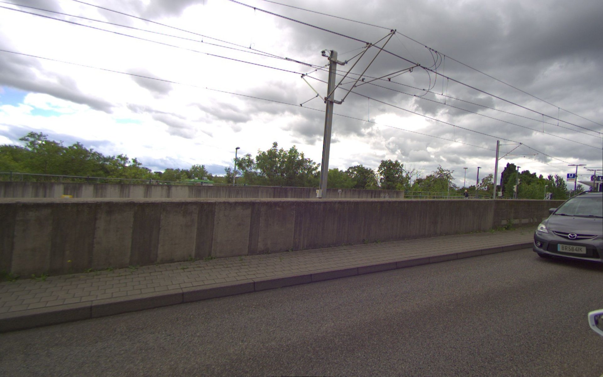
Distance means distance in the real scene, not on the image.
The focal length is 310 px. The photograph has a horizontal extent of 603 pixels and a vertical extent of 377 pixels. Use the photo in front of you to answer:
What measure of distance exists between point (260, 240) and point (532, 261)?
5.89 meters

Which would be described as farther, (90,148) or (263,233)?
(90,148)

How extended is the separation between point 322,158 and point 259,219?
8.21 meters

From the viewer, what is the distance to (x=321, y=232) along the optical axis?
693 cm

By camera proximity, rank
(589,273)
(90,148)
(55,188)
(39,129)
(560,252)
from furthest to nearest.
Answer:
(90,148)
(39,129)
(55,188)
(560,252)
(589,273)

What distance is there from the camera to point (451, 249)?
716 centimetres

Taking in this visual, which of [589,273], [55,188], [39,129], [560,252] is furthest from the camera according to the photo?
[39,129]

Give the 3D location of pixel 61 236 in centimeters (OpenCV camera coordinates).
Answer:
(-347, 62, 442)

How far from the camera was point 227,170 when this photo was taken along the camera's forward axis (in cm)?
2481

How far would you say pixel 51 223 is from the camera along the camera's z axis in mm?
4368

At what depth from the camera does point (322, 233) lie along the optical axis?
274 inches

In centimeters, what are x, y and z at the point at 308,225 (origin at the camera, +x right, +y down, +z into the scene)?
(11, 73, 676)

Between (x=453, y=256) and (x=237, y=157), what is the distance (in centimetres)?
2350

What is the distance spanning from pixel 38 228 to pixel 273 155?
24056mm

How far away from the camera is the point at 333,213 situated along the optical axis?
7092 millimetres

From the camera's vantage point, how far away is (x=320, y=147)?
13.9 meters

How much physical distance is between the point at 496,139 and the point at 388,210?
3623 cm

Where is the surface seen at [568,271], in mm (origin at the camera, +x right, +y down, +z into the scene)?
(5208, 1529, 6085)

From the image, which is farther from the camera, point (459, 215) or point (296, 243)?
point (459, 215)

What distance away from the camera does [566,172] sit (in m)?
35.9

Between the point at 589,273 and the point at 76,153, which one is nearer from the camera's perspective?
the point at 589,273

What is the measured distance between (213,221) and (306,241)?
2.07 metres

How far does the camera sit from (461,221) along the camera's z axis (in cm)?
993
